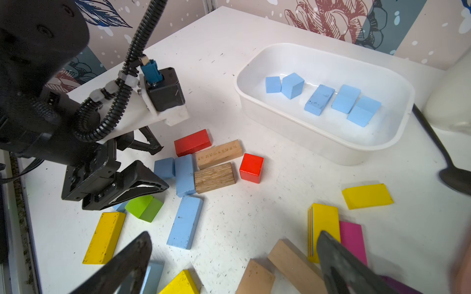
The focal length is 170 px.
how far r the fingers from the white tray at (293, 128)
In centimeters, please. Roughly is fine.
19
